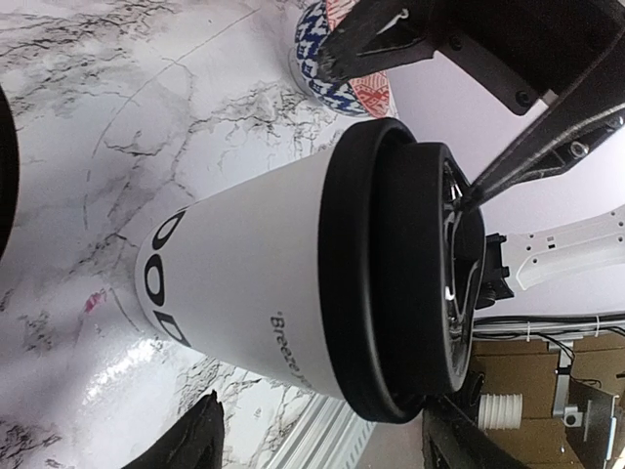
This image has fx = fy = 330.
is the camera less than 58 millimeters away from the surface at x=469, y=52 no
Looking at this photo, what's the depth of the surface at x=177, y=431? 69 millimeters
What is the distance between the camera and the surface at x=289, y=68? 245 millimeters
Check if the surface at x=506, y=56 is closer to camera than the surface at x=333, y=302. no
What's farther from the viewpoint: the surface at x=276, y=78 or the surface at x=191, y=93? the surface at x=276, y=78
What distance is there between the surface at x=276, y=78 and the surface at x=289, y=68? 25 millimeters
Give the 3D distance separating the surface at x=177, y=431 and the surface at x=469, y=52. 179 millimeters
